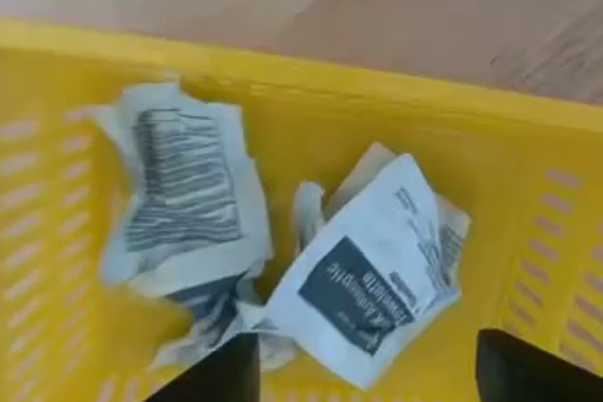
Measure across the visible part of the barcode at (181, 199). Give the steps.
True span ≈ 3.7 cm
Edges: (178, 112), (183, 250)
Apparent span = √((183 - 178)² + (250 - 112)²) = 138 px
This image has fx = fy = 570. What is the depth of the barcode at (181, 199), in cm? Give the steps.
Distance from the camera = focal length · true span / apparent span = 570 · 3.7 / 138 = 15.3 cm
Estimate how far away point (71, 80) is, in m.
0.127
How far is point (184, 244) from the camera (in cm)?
15.5
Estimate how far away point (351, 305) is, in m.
0.145
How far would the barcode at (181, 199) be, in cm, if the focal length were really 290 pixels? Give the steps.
Distance from the camera = focal length · true span / apparent span = 290 · 3.7 / 138 = 7.8 cm
